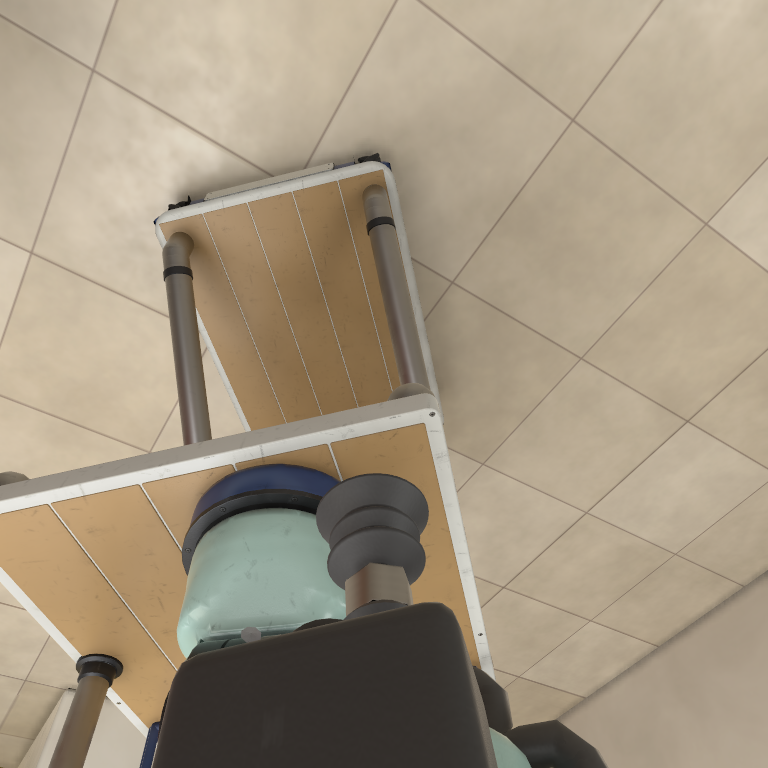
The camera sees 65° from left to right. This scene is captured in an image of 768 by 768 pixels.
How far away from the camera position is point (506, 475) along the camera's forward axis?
6.253ft

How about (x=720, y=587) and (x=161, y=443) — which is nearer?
(x=161, y=443)

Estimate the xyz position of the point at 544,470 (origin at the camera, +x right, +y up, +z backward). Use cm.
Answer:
(51.2, -27.6, -190.5)

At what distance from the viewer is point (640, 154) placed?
53.78 inches

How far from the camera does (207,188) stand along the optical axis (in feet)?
4.41

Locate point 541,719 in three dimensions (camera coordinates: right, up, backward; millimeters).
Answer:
(741, -1578, -2810)

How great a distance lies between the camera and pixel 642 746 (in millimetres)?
2406

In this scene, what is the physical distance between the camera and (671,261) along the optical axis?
4.996 ft

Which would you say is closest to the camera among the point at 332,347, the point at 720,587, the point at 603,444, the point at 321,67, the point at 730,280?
the point at 321,67

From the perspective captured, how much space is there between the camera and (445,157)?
134.0 cm

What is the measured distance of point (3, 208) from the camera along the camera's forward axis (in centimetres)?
133.8

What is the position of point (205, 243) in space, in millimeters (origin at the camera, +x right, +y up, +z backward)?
(-379, 299, -1270)

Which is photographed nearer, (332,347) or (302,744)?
(302,744)

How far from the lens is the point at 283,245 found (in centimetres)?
128.4

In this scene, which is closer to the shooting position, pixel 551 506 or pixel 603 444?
pixel 603 444

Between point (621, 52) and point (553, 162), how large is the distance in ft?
0.80

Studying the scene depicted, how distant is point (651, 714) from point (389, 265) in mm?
2304

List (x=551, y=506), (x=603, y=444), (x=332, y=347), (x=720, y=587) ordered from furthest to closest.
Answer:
1. (x=720, y=587)
2. (x=551, y=506)
3. (x=603, y=444)
4. (x=332, y=347)

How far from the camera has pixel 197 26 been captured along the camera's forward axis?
1.17 metres

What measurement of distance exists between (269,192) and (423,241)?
403 millimetres

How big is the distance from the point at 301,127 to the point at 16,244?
28.31 inches

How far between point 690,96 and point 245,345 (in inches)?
44.76

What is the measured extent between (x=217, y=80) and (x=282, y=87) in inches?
5.18
